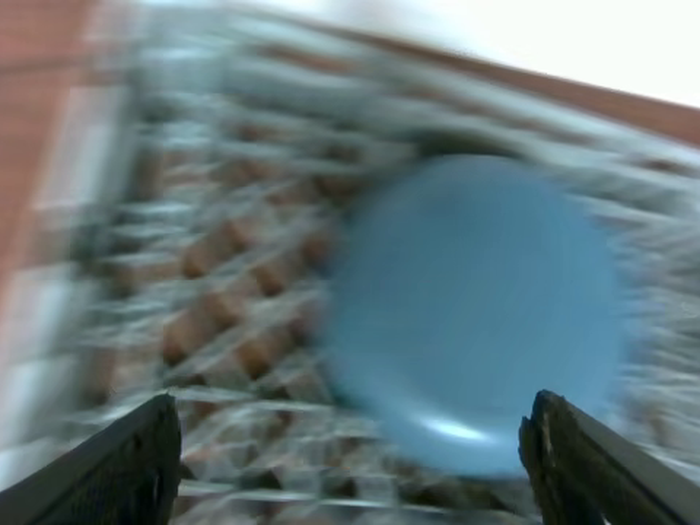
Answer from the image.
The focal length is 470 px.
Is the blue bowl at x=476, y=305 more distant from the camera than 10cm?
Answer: yes
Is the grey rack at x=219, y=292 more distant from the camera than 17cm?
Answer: yes
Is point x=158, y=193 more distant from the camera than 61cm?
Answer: no
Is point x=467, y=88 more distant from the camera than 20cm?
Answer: yes
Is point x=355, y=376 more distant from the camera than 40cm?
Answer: no
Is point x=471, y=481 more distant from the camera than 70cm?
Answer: no
